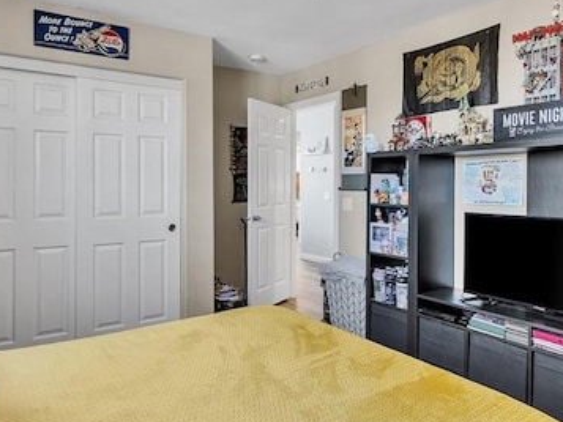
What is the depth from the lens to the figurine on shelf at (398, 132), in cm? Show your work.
Opposite edges: (399, 113), (404, 149)
True span parallel to the image plane ≈ 27.8 cm
Span in the image = √((404 − 399)² + (149 − 113)²) = 36 px
Focal length ≈ 460 px
Depth = focal length × true span ÷ span in the image = 460 × 27.8 ÷ 36 = 355.2 cm
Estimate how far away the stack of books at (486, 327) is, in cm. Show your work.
Opposite edges: (468, 320), (506, 331)
True span parallel to the image plane ≈ 23.1 cm
Span in the image = √((506 − 468)² + (331 − 320)²) = 40 px
Depth = focal length × true span ÷ span in the image = 460 × 23.1 ÷ 40 = 265.6 cm
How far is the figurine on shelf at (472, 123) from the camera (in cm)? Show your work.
Opposite edges: (466, 96), (466, 144)
True span parallel to the image plane ≈ 32.5 cm
Span in the image = 144 − 96 = 48 px
Depth = focal length × true span ÷ span in the image = 460 × 32.5 ÷ 48 = 311.5 cm
